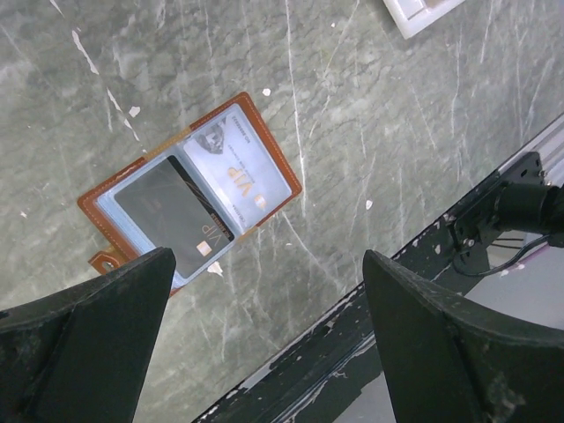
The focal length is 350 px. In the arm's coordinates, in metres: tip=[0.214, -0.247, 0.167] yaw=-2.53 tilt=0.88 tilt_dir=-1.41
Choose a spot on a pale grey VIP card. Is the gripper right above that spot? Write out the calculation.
Pale grey VIP card: at (226, 150)
Going straight down, the gripper lands at: (201, 220)
Error right in the picture ≈ 0.022 m
Error up in the picture ≈ 0.058 m
Picture right, in the arm's axes = (cos(yaw), sin(yaw)) = (cos(-2.53), sin(-2.53)) = (-0.819, -0.574)
Picture up, in the arm's axes = (-sin(yaw), cos(yaw)) = (0.574, -0.819)
Move = error right * picture right + error up * picture up = 0.022 * (-0.819, -0.574) + 0.058 * (0.574, -0.819) = (0.015, -0.060) m
New position = tip + move = (0.214, -0.247) + (0.015, -0.060) = (0.229, -0.307) m
Distance to move = sqrt(0.015^2 + (-0.060)^2) = 0.062 m
Lined up (within 0.02 m)? 0.062 >= 0.02, so no
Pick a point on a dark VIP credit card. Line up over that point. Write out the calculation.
Dark VIP credit card: at (163, 202)
Going straight down, the gripper lands at: (201, 220)
Error right in the picture ≈ -0.029 m
Error up in the picture ≈ 0.016 m
Picture right, in the arm's axes = (cos(yaw), sin(yaw)) = (cos(-2.53), sin(-2.53)) = (-0.819, -0.574)
Picture up, in the arm's axes = (-sin(yaw), cos(yaw)) = (0.574, -0.819)
Move = error right * picture right + error up * picture up = -0.029 * (-0.819, -0.574) + 0.016 * (0.574, -0.819) = (0.033, 0.004) m
New position = tip + move = (0.214, -0.247) + (0.033, 0.004) = (0.247, -0.243) m
Distance to move = sqrt(0.033^2 + 0.004^2) = 0.033 m
Lined up to begin with (within 0.02 m)? 0.033 >= 0.02, so no
